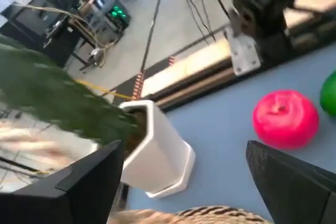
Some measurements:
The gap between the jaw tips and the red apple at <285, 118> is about 191 mm.
